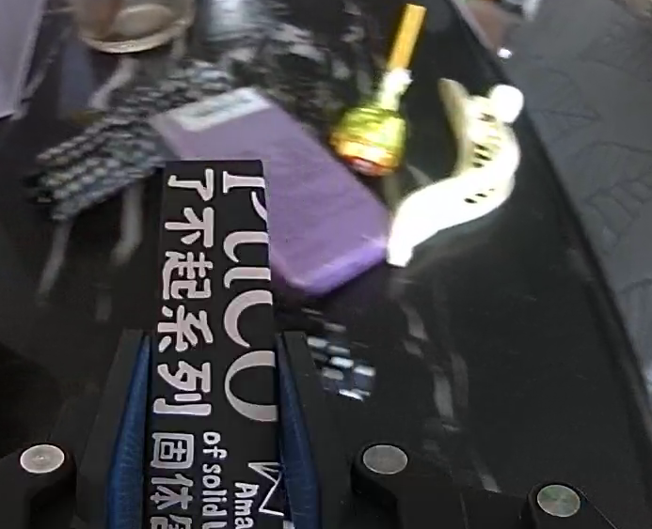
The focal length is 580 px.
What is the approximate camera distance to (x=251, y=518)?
94 mm

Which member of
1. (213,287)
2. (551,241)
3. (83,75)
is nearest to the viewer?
(213,287)

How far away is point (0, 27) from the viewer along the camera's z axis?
26.0cm

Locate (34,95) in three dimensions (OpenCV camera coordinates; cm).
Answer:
(-16.1, -9.3, 28.4)

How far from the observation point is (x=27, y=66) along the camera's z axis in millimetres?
303

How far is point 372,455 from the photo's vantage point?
8.4 cm

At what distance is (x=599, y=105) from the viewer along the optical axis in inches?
15.80

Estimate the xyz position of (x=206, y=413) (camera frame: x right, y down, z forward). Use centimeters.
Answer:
(-2.2, 2.8, 10.5)

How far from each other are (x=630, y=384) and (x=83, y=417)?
174mm

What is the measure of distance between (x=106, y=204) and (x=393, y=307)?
12.6 cm

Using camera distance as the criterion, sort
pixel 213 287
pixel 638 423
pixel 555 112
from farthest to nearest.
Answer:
1. pixel 555 112
2. pixel 638 423
3. pixel 213 287

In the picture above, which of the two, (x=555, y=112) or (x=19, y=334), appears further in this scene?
(x=555, y=112)

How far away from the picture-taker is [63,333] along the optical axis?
0.623 ft

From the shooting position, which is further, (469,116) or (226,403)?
(469,116)

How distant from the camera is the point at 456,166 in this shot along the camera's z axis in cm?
24.5

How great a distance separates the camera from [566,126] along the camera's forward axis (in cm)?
43.2

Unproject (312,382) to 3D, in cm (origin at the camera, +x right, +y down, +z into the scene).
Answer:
(-0.2, 2.1, 10.4)

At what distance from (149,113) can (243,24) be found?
125 mm

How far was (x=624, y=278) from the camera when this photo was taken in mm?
355

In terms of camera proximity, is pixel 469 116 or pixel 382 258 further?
pixel 469 116

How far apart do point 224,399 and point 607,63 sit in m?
0.417

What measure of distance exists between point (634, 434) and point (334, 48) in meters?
0.243

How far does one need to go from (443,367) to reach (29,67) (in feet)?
0.949
